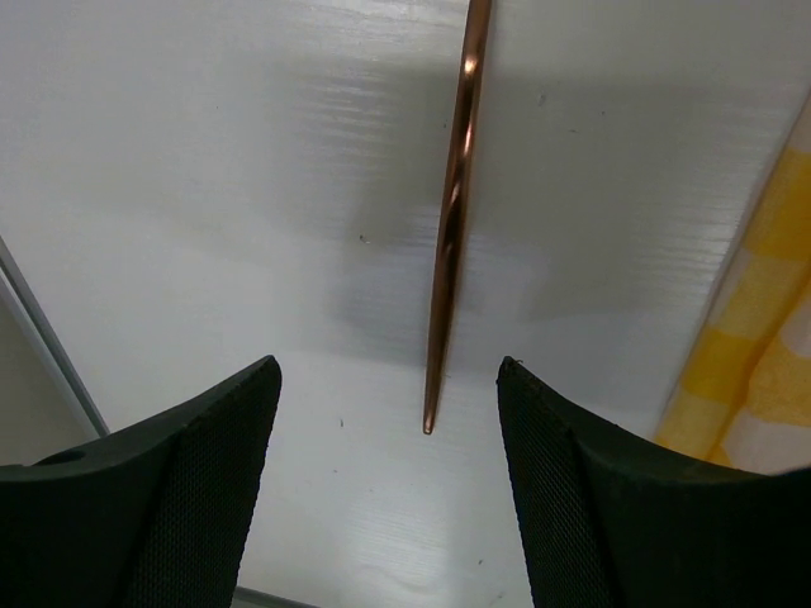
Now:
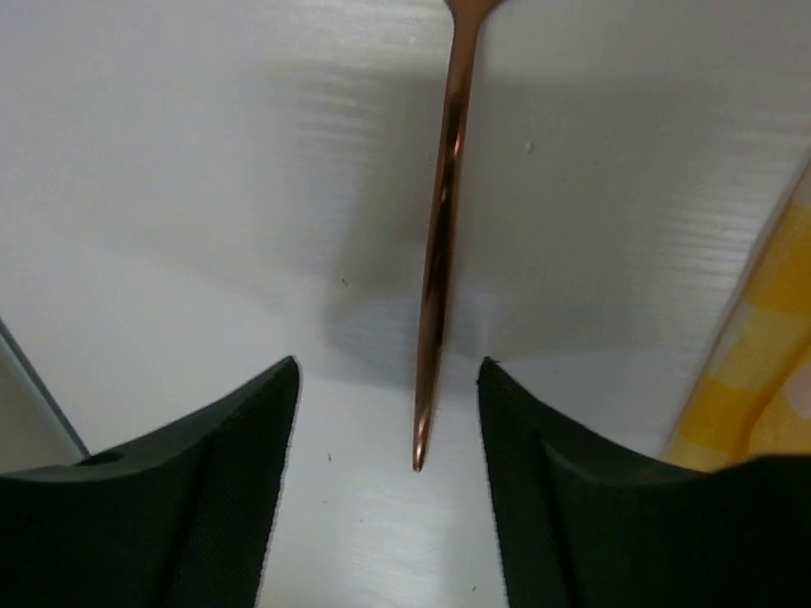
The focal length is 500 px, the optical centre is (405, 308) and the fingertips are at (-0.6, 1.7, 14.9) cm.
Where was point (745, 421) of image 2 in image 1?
[744, 369]
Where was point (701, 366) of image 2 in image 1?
[702, 318]
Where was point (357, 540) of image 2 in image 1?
[365, 511]
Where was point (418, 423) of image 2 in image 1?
[428, 390]
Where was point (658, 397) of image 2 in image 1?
[661, 352]
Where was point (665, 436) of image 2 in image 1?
[668, 392]
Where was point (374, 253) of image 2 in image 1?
[387, 218]
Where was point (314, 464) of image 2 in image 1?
[325, 431]
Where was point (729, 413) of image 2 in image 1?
[729, 362]
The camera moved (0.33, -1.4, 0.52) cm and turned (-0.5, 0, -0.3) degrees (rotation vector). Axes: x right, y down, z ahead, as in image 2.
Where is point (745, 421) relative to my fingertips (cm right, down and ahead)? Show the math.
In image 1: (744, 369)
Lens distortion: small
Without the rotation = (744, 369) rotated by (0.5, 0, 0.3) degrees = (743, 366)
Parallax in y = 366 - 421 = -55 px
Pixels from centre = 366 - 308 = 58 px
Depth = (focal length * move down - pixels from centre * move ahead) / parallax = (500 * (-1.4) - 58 * 0.52) / (-55) = (-700 - 30.16) / (-55) = -730.16 / (-55) = 13.3 cm
Right of the camera: about 9.2 cm
Down from the camera: about 3.0 cm
Offset = (right, down, depth) - fingertips = (9.2, 3.0, 13.3) - (-0.6, 1.7, 14.9) = (9.8, 1.3, -1.6) cm
Between the fingers? no
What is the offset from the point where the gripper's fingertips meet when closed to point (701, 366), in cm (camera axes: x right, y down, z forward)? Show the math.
In image 1: (702, 318)
Lens distortion: small
Without the rotation = (702, 318) rotated by (0.5, 0, 0.3) degrees = (702, 315)
Parallax in y = 315 - 366 = -51 px
Pixels from centre = 315 - 308 = 7 px
Depth = (focal length * move down - pixels from centre * move ahead) / parallax = (500 * (-1.4) - 7 * 0.52) / (-51) = (-700 - 3.64) / (-51) = -703.64 / (-51) = 13.8 cm
Right of the camera = (x - centre x) * depth / focal length = (701 - 405) * 13.8 / 500 = 8.2 cm
Down from the camera = (y - centre y) * depth / focal length = (366 - 308) * 13.8 / 500 = 1.6 cm
Offset = (right, down, depth) - fingertips = (8.2, 1.6, 13.8) - (-0.6, 1.7, 14.9) = (8.8, -0.1, -1.1) cm
Between the fingers? no
